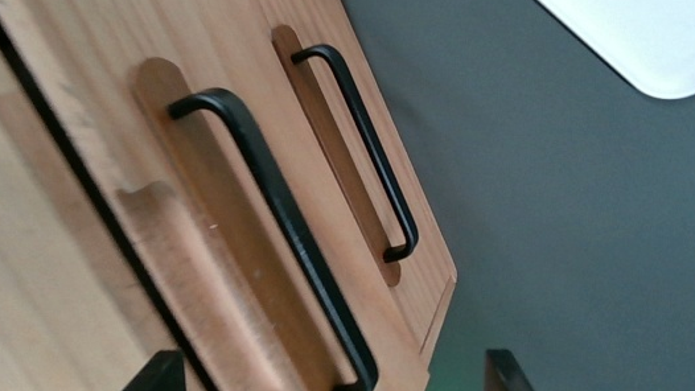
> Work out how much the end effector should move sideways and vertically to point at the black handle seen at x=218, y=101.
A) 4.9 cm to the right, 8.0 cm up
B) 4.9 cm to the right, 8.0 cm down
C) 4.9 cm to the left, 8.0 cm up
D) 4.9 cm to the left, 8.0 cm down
C) 4.9 cm to the left, 8.0 cm up
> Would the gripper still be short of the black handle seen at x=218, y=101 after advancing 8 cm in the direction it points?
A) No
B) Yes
A) No
